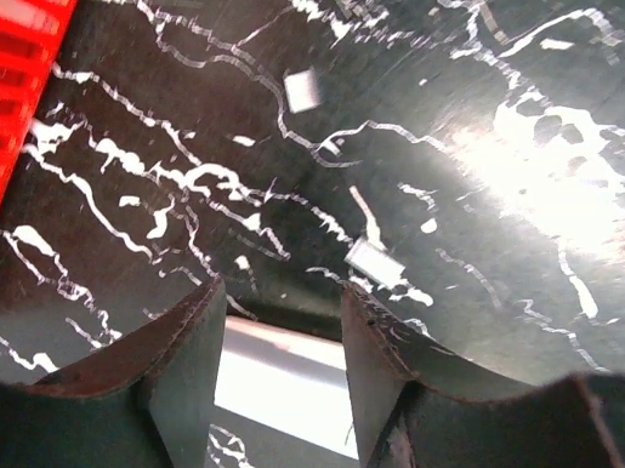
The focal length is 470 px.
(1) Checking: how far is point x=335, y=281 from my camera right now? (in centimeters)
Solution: 22.7
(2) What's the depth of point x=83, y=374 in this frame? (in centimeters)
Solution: 7.2
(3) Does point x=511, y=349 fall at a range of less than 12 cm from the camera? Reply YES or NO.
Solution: NO
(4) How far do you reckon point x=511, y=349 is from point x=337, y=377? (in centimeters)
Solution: 8.5
